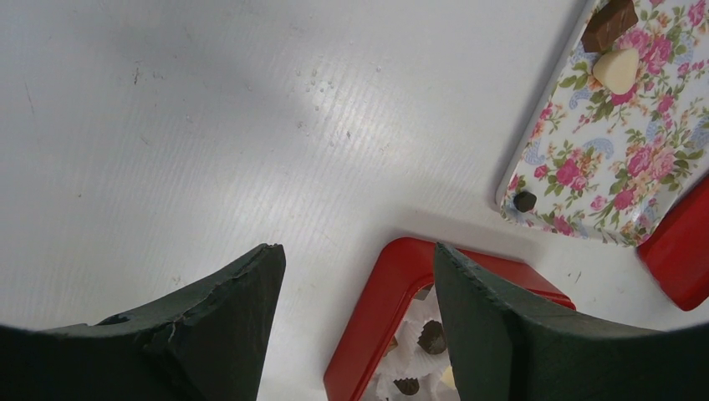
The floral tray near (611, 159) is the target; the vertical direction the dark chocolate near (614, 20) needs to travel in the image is down.
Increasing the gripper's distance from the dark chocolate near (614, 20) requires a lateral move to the left.
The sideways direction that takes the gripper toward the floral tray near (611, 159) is right.
